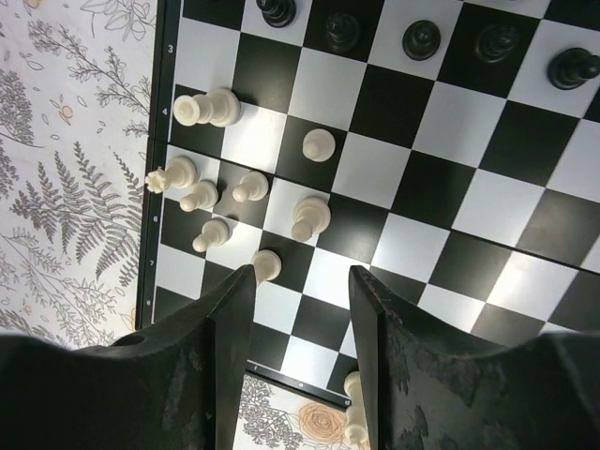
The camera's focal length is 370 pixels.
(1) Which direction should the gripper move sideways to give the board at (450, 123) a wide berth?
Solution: left
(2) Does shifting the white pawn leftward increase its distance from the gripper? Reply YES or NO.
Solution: YES
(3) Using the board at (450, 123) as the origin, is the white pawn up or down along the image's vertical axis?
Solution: down
